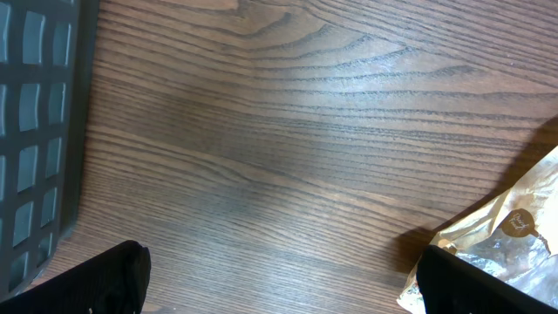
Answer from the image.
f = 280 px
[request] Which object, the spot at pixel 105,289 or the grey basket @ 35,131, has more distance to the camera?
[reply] The grey basket @ 35,131
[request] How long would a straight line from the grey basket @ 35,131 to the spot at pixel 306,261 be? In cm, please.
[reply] 22.2 centimetres
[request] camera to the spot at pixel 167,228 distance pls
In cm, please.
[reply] 25.4 centimetres
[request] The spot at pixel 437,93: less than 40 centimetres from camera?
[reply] Yes
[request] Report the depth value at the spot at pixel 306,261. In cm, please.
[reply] 26.0 centimetres
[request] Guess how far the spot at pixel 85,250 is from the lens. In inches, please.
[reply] 10.3 inches
